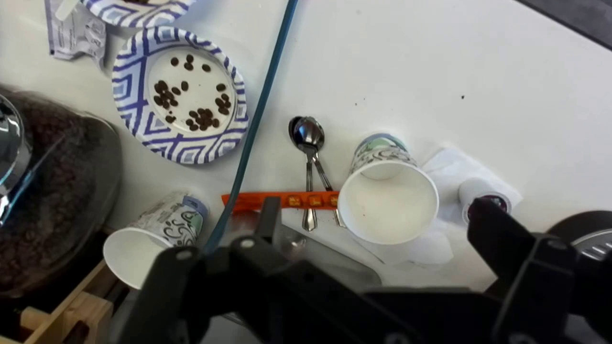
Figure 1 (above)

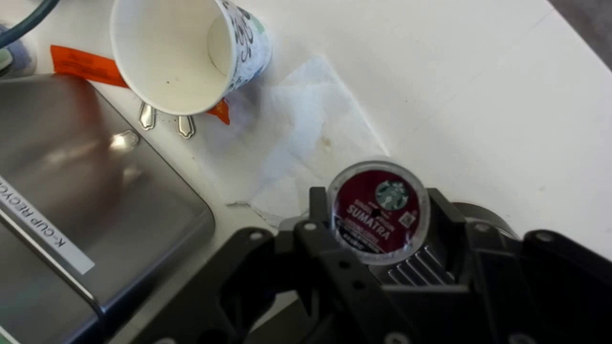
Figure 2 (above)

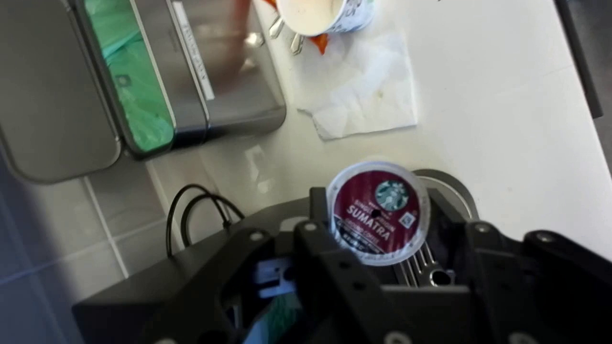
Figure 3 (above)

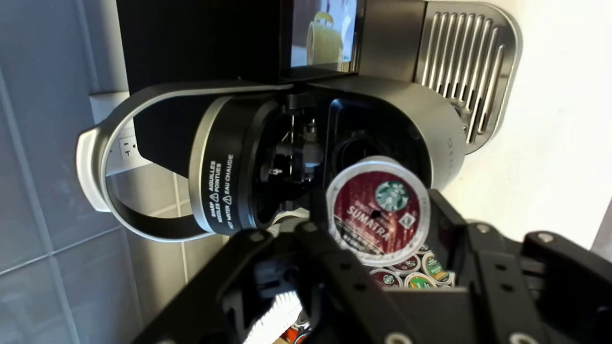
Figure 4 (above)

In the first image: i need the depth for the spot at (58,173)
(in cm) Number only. 36.7
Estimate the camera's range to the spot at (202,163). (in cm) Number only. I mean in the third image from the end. 37.8
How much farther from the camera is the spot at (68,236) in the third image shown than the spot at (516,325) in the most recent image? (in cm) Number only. 49.0
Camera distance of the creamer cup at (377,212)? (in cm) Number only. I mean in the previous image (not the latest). 15.2
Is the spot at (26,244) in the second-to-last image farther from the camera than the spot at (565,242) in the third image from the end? yes
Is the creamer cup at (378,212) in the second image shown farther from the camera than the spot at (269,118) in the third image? no
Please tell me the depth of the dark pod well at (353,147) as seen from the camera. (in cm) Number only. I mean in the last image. 29.7
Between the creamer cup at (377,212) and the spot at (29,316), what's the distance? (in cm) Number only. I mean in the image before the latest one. 55.4
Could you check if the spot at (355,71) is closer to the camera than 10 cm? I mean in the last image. no
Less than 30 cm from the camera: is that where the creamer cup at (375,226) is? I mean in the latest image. yes
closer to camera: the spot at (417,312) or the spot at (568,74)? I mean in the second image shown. spot at (417,312)
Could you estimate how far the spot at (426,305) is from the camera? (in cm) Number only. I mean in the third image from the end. 9.0
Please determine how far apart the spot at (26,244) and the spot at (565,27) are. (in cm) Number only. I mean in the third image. 73.6
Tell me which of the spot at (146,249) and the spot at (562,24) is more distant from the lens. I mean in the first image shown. spot at (146,249)
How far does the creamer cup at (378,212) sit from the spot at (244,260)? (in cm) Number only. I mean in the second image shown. 6.6
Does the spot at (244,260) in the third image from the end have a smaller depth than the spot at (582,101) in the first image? yes
